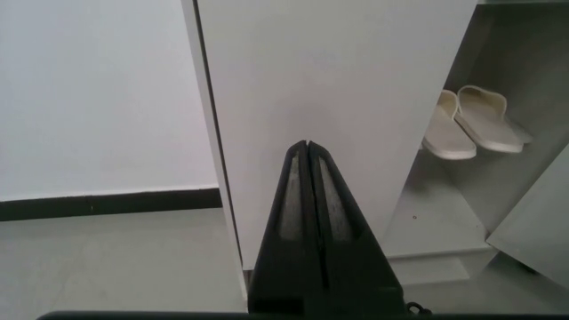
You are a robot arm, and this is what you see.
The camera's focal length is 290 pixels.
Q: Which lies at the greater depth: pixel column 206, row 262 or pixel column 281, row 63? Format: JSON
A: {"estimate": "pixel column 206, row 262"}
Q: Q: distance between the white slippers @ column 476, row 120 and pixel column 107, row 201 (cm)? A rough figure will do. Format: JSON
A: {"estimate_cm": 86}
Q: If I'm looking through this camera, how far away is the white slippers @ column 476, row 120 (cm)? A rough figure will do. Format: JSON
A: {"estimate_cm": 48}
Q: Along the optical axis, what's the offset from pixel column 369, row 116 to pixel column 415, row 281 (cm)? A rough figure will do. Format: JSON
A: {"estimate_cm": 33}
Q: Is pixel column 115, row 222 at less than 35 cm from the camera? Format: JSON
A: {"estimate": false}
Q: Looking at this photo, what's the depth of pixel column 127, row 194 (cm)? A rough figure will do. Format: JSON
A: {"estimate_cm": 76}
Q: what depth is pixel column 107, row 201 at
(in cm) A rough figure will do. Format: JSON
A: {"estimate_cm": 76}
